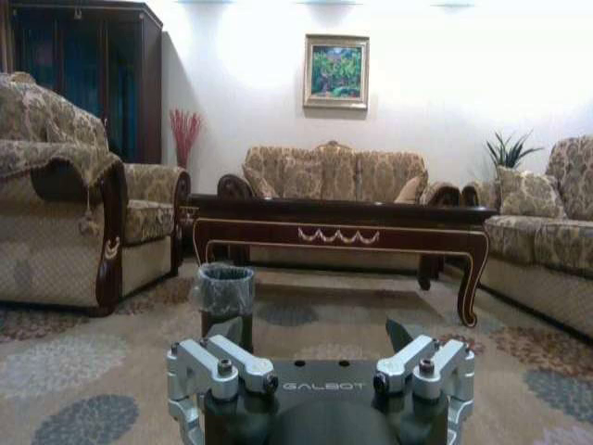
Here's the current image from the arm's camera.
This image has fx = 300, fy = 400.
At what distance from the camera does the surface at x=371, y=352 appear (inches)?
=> 51.4 inches
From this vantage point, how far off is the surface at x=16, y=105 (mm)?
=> 1633 millimeters
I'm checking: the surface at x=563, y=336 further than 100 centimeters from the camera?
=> Yep
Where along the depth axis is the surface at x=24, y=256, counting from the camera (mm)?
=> 1507 millimeters
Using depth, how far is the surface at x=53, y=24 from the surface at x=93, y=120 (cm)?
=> 189.7 centimeters
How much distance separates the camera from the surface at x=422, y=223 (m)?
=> 1.615 meters
